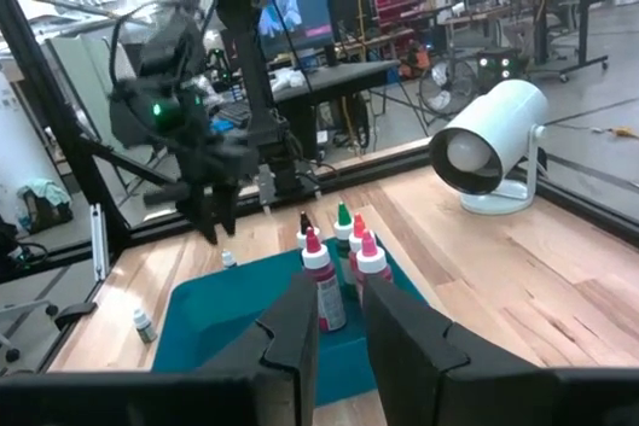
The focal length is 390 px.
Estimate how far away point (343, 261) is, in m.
0.45
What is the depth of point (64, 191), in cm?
393.6
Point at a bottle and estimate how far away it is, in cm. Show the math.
Position in the image: (318, 266)
Endpoints: (309, 228), (335, 328)
Span in the image = sqrt((335 - 309)**2 + (328 - 228)**2) = 103 px
Real span ~ 11.6 cm
Distance = focal length * real span / span in the image = 390 * 11.6 / 103 = 43.9 cm
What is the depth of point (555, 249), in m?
0.47
